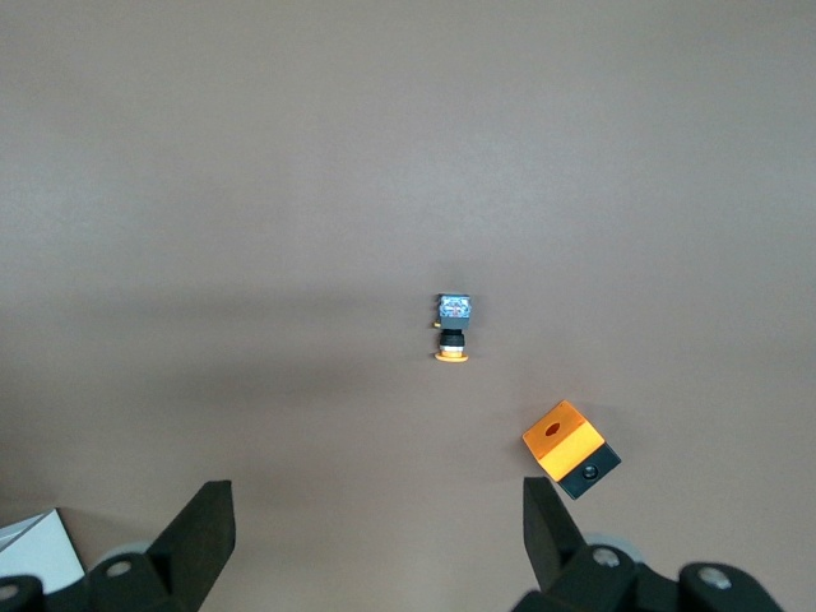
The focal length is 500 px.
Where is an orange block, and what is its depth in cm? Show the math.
Location: (562, 439)
Edges: (537, 461), (585, 420)
Apparent size = √((585 - 537)² + (461 - 420)²) = 63 px
Real size ≈ 7.1 cm
Distance from the camera = focal length · real size / apparent size = 500 · 7.1 / 63 = 56.3 cm
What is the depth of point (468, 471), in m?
0.622
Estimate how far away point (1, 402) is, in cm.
58.9
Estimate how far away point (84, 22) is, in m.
0.528
